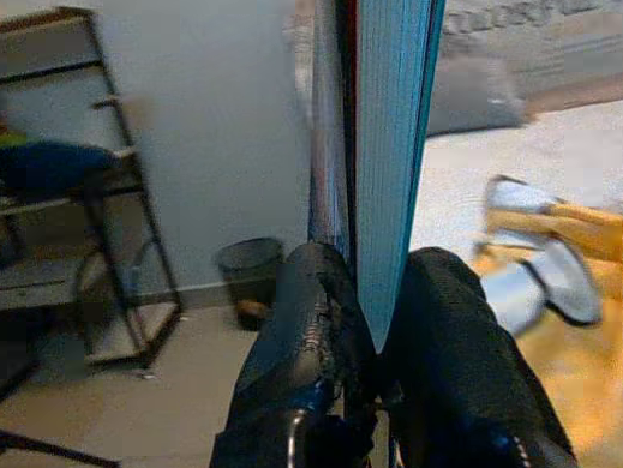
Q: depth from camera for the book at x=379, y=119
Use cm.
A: I'd estimate 6.7 centimetres.
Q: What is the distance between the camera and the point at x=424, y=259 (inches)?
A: About 3.2 inches.
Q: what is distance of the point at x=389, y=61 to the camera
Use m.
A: I'd say 0.065 metres.
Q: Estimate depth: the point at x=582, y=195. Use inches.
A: That's 29.2 inches.
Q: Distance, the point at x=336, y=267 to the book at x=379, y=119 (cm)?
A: Just about 2.4 centimetres.
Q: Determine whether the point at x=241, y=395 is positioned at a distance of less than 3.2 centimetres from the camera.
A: Nope
